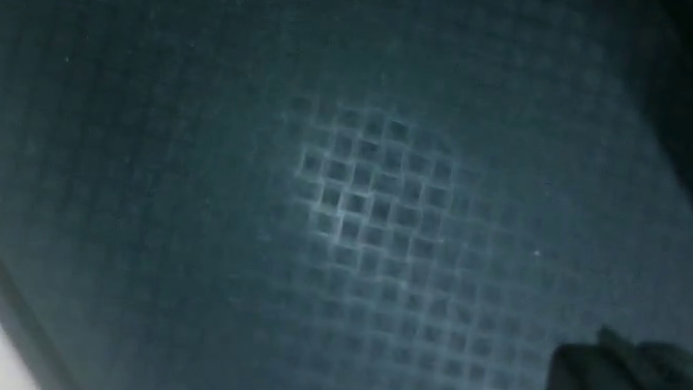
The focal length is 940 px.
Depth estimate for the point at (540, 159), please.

39.3 centimetres

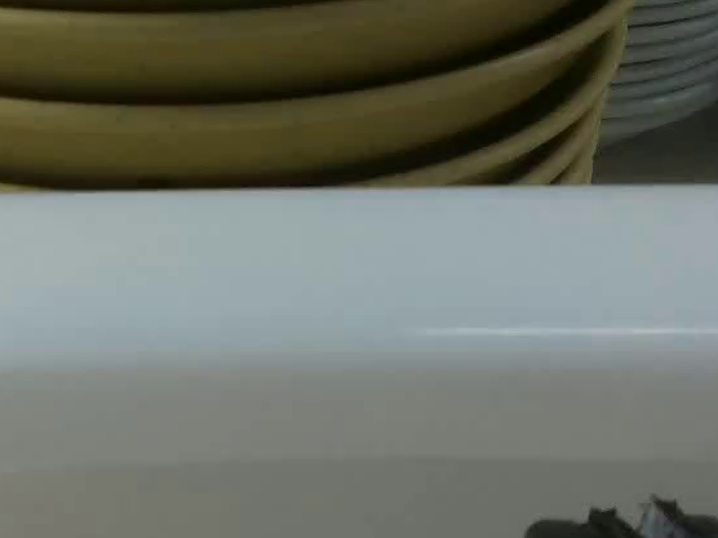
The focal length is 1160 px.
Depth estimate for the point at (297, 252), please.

13.6 centimetres

